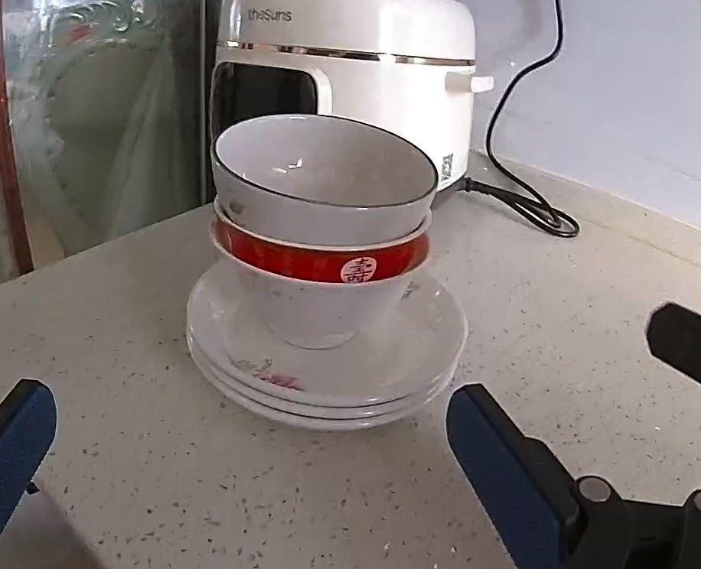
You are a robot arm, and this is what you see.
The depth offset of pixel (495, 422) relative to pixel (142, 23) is -38.3 cm.
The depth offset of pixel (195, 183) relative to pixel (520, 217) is 13.6 cm.
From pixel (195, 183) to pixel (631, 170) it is 62.0 cm.
